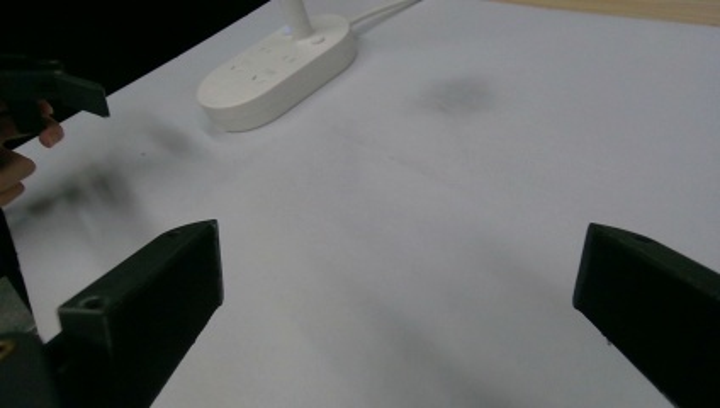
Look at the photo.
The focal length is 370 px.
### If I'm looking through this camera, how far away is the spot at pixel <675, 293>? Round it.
The spot at pixel <675, 293> sits about 7 cm away.

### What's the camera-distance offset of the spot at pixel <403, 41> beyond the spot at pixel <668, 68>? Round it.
Roughly 13 cm farther from the camera.

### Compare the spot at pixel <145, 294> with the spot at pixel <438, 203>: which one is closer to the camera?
The spot at pixel <145, 294> is in front.

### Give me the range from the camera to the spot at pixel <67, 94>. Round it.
The spot at pixel <67, 94> sits about 29 cm away.

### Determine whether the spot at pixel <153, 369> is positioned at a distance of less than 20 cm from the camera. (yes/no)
Yes

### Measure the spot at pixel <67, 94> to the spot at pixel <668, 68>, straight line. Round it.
Straight line: 45 cm.

